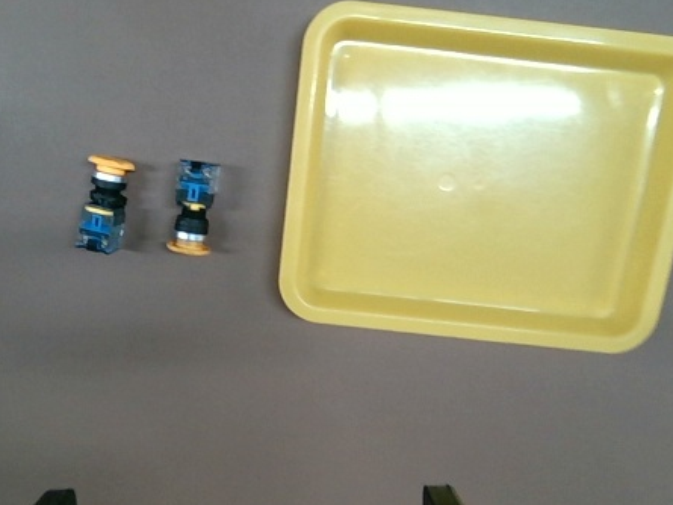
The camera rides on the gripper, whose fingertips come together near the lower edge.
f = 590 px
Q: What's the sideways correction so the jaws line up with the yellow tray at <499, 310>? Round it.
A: right: 0.21 meters
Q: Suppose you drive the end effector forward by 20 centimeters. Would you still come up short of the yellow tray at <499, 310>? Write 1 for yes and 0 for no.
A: 1
